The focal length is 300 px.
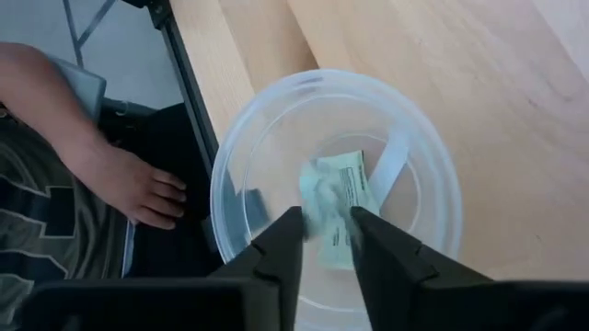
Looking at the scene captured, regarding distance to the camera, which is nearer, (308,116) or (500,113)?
(500,113)

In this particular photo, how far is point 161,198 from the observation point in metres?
0.442

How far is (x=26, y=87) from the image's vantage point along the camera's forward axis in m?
0.417

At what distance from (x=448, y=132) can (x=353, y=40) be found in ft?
0.226

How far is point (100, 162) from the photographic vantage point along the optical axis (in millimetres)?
394

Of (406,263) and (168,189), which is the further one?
(168,189)

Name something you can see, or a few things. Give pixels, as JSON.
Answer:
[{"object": "round clear plastic tub", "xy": [267, 124]}]

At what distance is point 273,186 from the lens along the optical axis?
0.189m

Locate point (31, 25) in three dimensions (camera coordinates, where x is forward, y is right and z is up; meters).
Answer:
(2.285, -2.040, 1.093)

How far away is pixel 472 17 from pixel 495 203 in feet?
0.273

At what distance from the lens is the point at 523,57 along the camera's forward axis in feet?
0.401

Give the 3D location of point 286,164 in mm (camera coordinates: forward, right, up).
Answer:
(184, -6, 2)

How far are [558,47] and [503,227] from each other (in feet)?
0.248

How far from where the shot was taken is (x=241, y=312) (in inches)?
1.35

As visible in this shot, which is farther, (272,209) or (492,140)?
(272,209)

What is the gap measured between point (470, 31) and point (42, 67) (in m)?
0.552

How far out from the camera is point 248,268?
62 millimetres

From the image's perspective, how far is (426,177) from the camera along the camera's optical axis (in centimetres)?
14.2
